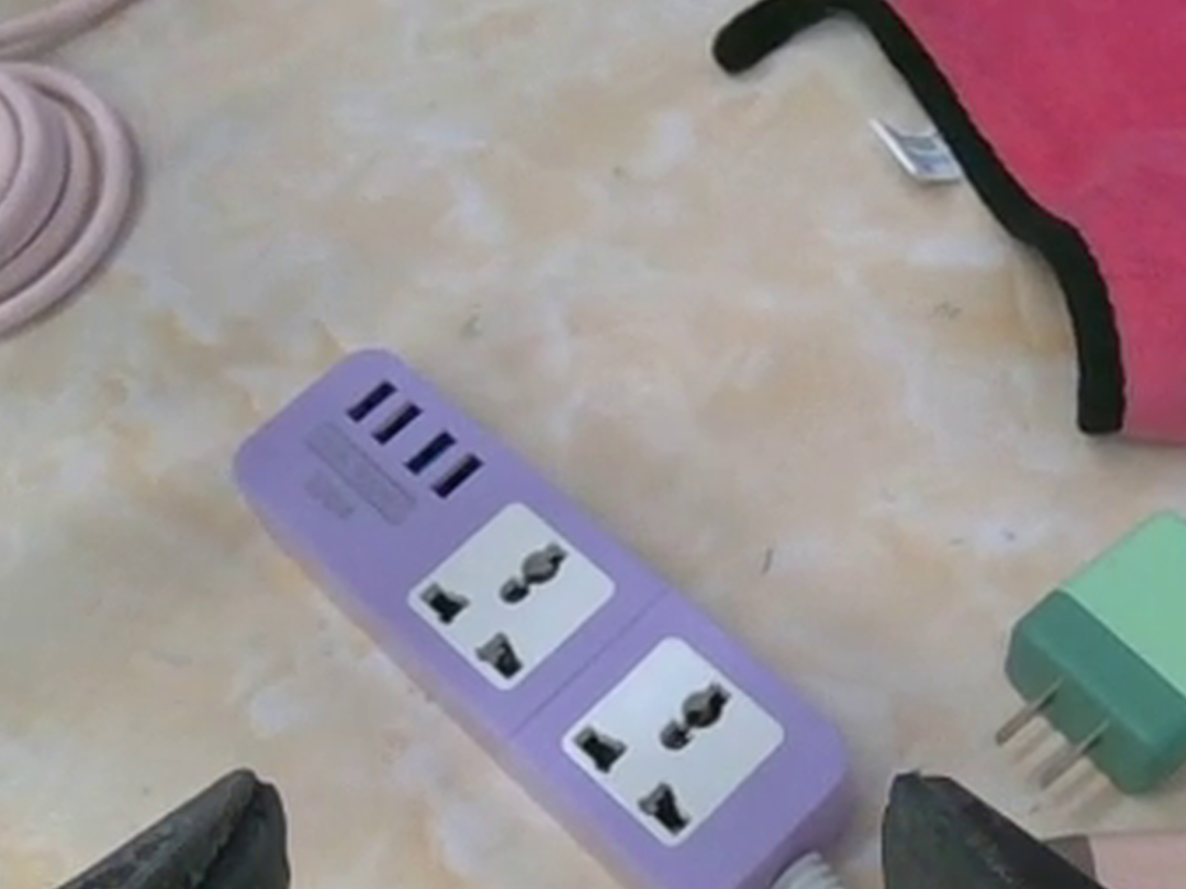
Input: Filling the blank in 'the plug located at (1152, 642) is to the ___ of the socket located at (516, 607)', which word makes it true, left or right?
Output: Right.
Input: Is it wrong to say that the socket sits left of the plug from the camera's point of view?
Output: No.
